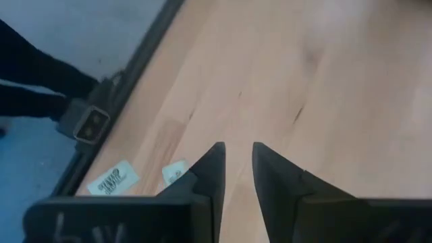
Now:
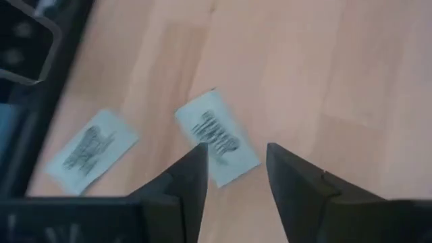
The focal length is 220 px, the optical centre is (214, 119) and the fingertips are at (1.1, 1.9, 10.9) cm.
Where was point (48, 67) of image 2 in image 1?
[100, 136]
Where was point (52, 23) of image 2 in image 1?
[107, 113]
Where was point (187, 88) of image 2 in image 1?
[170, 156]
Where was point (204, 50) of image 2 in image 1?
[183, 137]
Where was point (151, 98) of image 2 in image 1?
[150, 158]
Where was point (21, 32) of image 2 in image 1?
[94, 120]
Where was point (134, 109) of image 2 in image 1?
[140, 162]
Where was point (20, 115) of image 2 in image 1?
[78, 155]
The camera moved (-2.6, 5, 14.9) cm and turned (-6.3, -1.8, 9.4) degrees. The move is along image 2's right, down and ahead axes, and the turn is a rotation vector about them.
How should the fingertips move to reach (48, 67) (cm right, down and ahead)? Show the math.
In image 1: (100, 136)
Lens distortion: small
Without the rotation = (100, 136) rotated by (6.3, 1.8, -9.4) degrees = (112, 129)
Disparity in x = 112 - 48 = 64 px
Pixels from centre = 112 - 214 = -102 px
Depth = (focal length · move right - pixels from centre · move ahead) / disparity = (220 · (-2.6) - (-102) · 14.9) / 64 = (-572 - (-1519.8)) / 64 = 947.8 / 64 = 14.8 cm
Right of the camera = (x - centre x) · depth / focal length = (48 - 214) · 14.8 / 220 = -11.2 cm
Down from the camera = (y - centre y) · depth / focal length = (67 - 119) · 14.8 / 220 = -3.5 cm
Offset = (right, down, depth) - fingertips = (-11.2, -3.5, 14.8) - (1.1, 1.9, 10.9) = (-12.3, -5.4, 3.9) cm
Between the fingers? no
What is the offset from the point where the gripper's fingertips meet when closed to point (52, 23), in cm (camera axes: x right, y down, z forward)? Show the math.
In image 1: (107, 113)
Lens distortion: small
Without the rotation = (107, 113) rotated by (6.3, 1.8, -9.4) degrees = (113, 106)
Disparity in y = 106 - 23 = 83 px
Pixels from centre = 106 - 119 = -13 px
Depth = (focal length · move down - pixels from centre · move ahead) / disparity = (220 · 5 - (-13) · 14.9) / 83 = (1100 - (-193.7)) / 83 = 1293.7 / 83 = 15.6 cm
Right of the camera ≈ -11.7 cm
Down from the camera ≈ -6.9 cm
Offset = (right, down, depth) - fingertips = (-11.7, -6.9, 15.6) - (1.1, 1.9, 10.9) = (-12.8, -8.8, 4.7) cm
Between the fingers? no
